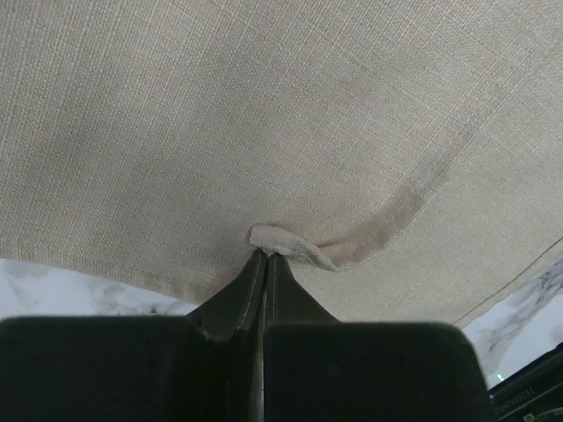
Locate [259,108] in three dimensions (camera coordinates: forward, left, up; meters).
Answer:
(0.119, 0.009, 0.037)

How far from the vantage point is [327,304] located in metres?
0.17

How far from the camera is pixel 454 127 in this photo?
0.13 metres

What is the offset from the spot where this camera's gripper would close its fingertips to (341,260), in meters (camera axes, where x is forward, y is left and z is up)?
(0.005, -0.032, -0.002)

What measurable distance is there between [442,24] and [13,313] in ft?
0.69

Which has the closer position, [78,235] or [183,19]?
[183,19]

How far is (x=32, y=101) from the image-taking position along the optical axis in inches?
4.33

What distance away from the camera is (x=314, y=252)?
148 millimetres

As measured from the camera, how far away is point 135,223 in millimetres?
138

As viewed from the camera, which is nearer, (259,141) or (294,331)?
(294,331)

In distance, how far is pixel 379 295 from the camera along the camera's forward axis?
0.569 ft

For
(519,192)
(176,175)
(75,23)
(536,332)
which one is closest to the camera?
(75,23)

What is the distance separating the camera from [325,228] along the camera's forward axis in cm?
14.9

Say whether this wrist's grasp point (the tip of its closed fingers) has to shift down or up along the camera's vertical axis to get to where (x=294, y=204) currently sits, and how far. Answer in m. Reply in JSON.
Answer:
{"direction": "up", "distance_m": 0.023}

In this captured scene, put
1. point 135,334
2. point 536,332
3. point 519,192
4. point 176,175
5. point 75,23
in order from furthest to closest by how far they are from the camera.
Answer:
point 536,332
point 519,192
point 176,175
point 75,23
point 135,334

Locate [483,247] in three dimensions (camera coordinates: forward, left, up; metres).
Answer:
(0.164, -0.096, -0.016)

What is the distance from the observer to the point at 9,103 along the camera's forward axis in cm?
10.9

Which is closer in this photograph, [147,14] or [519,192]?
[147,14]

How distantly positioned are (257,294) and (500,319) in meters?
0.17

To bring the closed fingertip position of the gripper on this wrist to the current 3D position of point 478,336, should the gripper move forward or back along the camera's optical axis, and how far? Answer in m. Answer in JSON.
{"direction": "forward", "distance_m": 0.051}

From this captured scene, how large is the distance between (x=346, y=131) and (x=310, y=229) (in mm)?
44

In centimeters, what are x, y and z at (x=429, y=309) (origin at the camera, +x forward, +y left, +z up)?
(18.4, -7.8, -5.1)

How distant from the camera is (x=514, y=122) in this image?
132mm

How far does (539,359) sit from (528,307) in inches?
2.39

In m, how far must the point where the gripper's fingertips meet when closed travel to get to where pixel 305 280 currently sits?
0.03

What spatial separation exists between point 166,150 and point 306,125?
0.168 ft

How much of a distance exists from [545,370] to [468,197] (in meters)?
0.17
